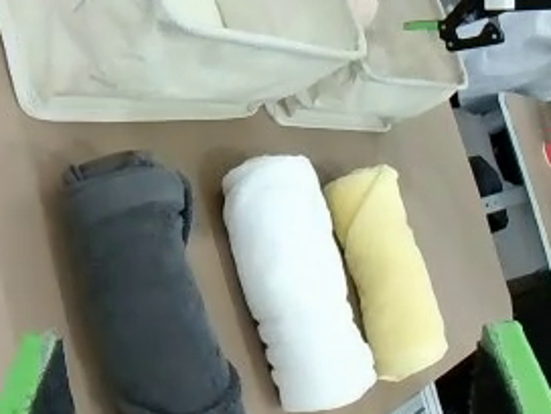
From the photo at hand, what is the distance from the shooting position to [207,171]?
61.7 centimetres

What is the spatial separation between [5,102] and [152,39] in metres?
0.115

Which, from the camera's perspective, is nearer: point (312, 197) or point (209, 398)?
point (209, 398)

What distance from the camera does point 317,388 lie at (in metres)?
0.564

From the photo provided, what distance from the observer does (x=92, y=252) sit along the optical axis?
440mm

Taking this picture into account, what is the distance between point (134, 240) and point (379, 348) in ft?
1.201

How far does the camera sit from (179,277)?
0.447m

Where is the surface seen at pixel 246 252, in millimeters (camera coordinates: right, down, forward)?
(-23, 36, 583)

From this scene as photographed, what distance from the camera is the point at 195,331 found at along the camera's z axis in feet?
1.459

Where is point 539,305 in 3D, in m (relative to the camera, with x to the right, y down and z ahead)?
(0.758, 0.291, 2.012)

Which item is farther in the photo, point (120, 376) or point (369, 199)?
point (369, 199)

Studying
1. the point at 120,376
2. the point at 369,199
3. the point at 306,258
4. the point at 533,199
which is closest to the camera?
the point at 120,376

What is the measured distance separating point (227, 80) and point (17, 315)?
0.228 metres

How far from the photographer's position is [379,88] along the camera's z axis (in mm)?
722

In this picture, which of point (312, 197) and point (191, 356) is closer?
point (191, 356)

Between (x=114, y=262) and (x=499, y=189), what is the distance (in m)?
2.071

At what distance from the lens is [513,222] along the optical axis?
2.242 m

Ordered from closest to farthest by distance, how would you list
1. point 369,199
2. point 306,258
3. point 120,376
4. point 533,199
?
point 120,376
point 306,258
point 369,199
point 533,199

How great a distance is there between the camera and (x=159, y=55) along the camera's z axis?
17.36 inches

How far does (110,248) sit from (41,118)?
11.2 cm

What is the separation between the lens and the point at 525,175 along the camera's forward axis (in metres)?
1.988

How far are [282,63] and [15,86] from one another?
196 millimetres

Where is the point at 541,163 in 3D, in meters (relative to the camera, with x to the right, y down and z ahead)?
(0.810, -0.123, 2.131)
